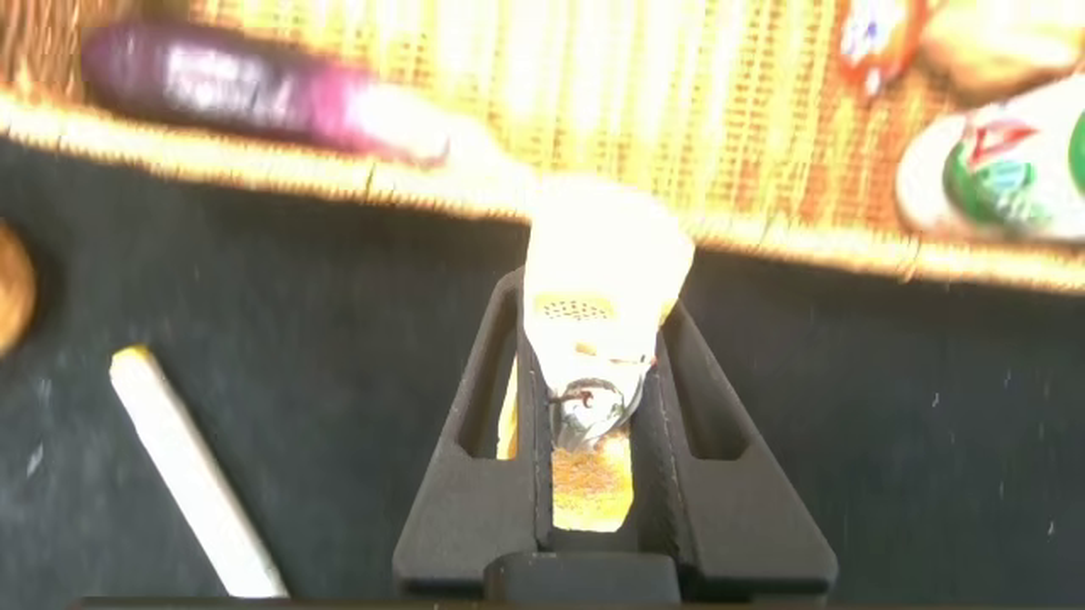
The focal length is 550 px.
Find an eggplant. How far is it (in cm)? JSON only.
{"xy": [175, 73], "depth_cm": 19.3}
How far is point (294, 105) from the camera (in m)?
0.19
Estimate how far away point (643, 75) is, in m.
0.23
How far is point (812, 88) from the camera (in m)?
0.23
